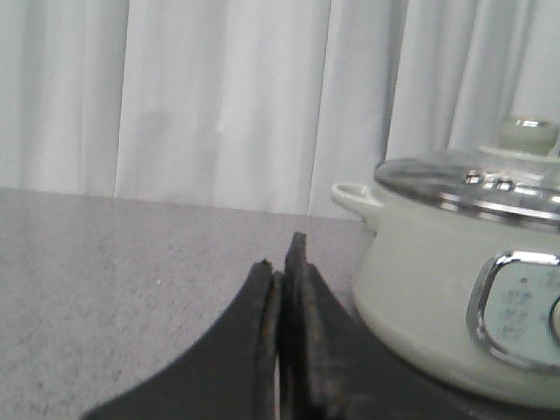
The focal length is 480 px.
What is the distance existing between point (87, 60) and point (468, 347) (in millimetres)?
648

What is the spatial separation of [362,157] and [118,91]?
0.392 m

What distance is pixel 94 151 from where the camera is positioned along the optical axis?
2.507 feet

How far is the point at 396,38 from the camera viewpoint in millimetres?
743

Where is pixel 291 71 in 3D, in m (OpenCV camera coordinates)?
(0.018, -0.214, 0.743)

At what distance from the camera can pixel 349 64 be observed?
2.422 feet

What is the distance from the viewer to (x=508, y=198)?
0.320 m

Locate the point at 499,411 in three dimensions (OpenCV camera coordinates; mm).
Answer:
(152, 140, 345)

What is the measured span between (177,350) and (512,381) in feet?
0.782

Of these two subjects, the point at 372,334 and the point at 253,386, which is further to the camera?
the point at 372,334

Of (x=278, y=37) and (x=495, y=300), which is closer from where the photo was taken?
(x=495, y=300)

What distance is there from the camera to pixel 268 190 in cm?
80.0

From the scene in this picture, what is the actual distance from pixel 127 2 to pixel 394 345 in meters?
0.608

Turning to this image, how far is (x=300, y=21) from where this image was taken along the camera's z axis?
72.3cm

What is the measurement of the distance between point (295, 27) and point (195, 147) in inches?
9.51

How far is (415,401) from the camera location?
0.064 meters

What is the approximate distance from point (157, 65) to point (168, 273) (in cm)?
36.3

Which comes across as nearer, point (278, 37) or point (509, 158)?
point (509, 158)

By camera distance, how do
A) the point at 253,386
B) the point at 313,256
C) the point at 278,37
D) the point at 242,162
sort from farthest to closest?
1. the point at 242,162
2. the point at 278,37
3. the point at 313,256
4. the point at 253,386

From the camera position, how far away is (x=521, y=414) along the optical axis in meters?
0.343

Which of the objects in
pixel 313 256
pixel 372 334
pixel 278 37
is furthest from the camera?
pixel 278 37

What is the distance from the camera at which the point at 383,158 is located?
2.581 feet

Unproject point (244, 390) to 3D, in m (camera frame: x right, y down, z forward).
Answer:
(-0.005, 0.024, 0.065)
